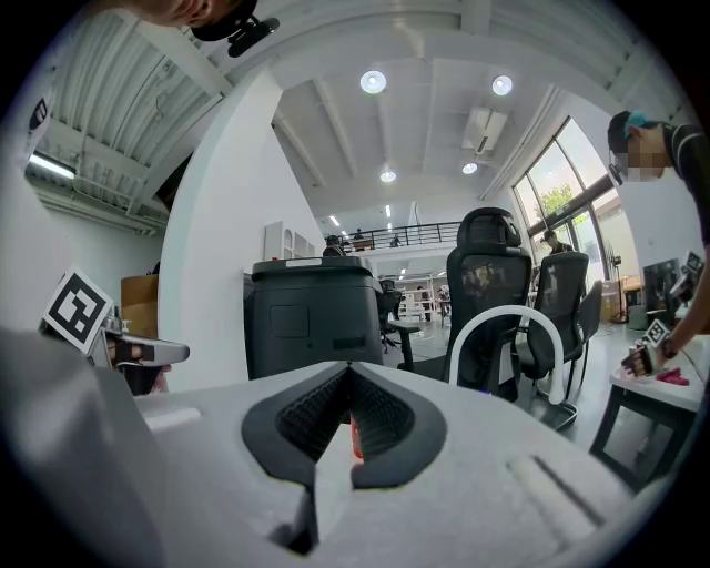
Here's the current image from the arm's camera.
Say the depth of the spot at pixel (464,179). Around 444.6 cm.
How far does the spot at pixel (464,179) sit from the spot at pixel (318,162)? About 481.1 cm, straight-line.
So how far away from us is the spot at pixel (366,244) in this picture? Depth: 574.0 cm.
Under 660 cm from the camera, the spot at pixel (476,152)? yes
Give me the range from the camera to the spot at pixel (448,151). The depth is 371.0 cm.
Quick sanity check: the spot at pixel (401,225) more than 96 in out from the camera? yes
